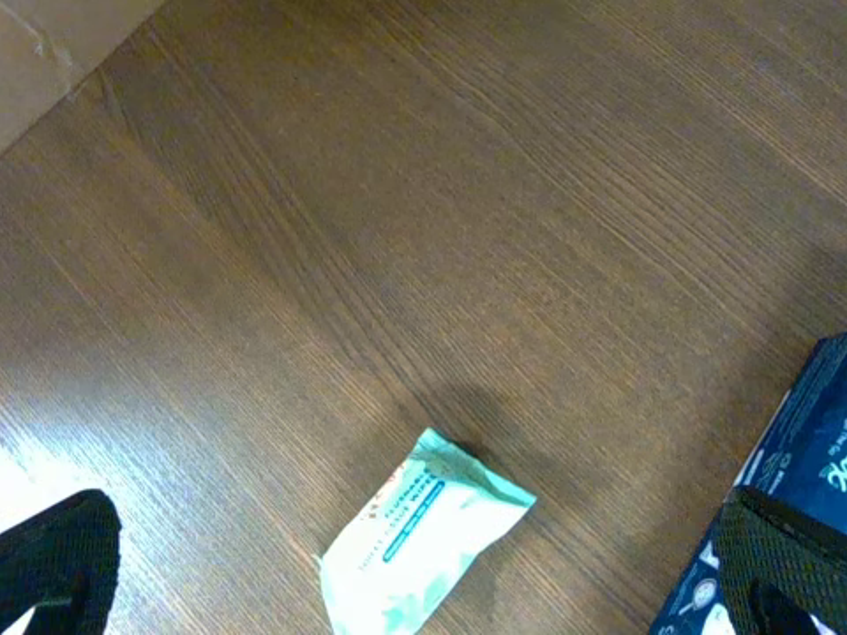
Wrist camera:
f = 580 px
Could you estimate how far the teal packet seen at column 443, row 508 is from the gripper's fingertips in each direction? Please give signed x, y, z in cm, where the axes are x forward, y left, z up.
(19.3, -0.3, -6.2)
